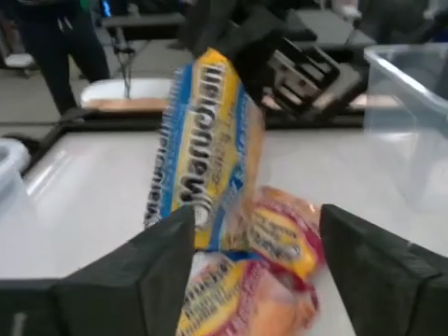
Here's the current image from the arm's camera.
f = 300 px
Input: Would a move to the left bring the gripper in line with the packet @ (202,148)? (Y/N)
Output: Y
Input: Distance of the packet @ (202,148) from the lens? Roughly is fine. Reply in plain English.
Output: The distance from the camera to the packet @ (202,148) is 155 mm.
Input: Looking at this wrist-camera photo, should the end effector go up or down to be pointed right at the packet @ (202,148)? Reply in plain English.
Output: To aim directly at the packet @ (202,148), the end effector must shift, in its own camera frame, up.
